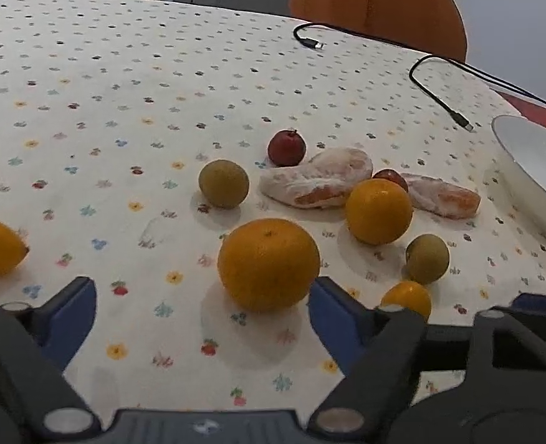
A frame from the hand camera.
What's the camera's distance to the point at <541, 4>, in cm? About 102.8 cm.
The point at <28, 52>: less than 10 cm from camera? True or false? False
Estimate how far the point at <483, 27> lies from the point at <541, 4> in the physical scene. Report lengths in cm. 25.8 cm
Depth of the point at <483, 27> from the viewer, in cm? I'd say 127.1 cm.
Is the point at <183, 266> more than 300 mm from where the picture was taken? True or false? False
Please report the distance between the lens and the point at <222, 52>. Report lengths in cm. Its depth is about 42.3 cm.
